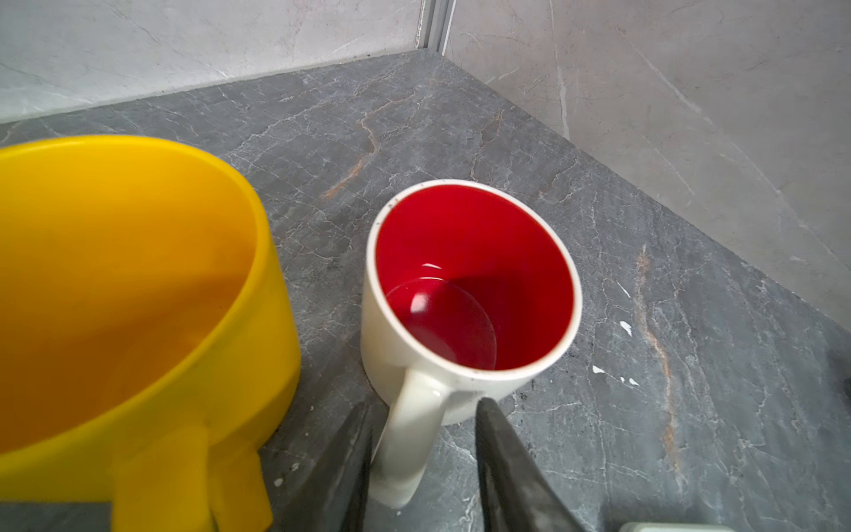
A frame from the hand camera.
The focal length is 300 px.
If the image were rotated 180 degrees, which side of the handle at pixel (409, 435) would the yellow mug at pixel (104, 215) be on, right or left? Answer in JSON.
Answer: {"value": "right"}
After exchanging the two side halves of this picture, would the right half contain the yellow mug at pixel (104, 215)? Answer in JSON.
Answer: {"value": "yes"}
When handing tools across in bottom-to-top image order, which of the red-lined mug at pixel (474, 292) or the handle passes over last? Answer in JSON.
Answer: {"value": "the red-lined mug"}
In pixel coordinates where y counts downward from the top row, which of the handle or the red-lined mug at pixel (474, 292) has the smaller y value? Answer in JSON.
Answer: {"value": "the red-lined mug"}
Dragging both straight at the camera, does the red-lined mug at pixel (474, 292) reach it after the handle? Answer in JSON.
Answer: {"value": "yes"}
